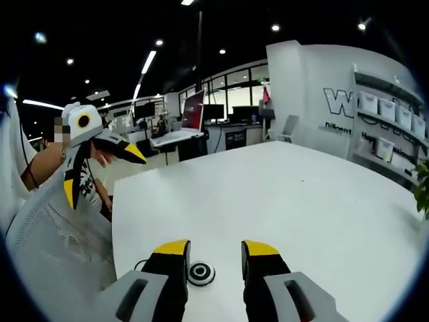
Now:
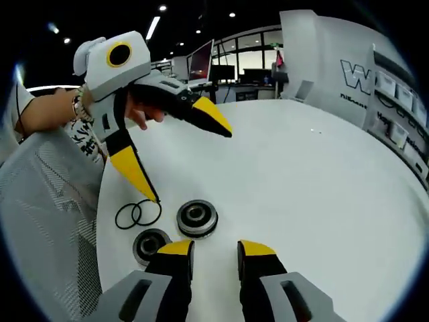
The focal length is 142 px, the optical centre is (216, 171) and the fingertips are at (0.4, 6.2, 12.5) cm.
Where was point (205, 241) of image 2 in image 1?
[207, 288]
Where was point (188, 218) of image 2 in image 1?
[195, 274]
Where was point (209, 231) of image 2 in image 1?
[210, 281]
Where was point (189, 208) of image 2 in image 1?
[195, 267]
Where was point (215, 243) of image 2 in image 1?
[214, 289]
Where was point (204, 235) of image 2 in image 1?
[206, 284]
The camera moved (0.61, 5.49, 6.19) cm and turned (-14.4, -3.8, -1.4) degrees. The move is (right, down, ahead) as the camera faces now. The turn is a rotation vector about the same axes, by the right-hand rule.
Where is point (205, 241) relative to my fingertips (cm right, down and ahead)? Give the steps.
Same point in image 1: (207, 288)
Lens distortion: too large to triangulate
Estimated depth: about 13.3 cm
Right of the camera: about -1.1 cm
Down from the camera: about 7.2 cm
Offset = (right, down, depth) - fingertips = (-1.1, 7.2, 13.3) - (0.4, 6.2, 12.5) = (-1.5, 1.0, 0.8) cm
If I closed now, would that point be between the fingertips? maybe
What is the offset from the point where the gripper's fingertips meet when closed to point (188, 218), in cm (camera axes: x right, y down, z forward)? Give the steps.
Same point in image 1: (195, 274)
Lens distortion: too large to triangulate
Estimated depth: about 13.4 cm
Right of the camera: about -2.8 cm
Down from the camera: about 4.7 cm
Offset = (right, down, depth) - fingertips = (-2.8, 4.7, 13.4) - (0.4, 6.2, 12.5) = (-3.2, -1.5, 0.9) cm
If I closed now, would that point be between the fingertips? maybe
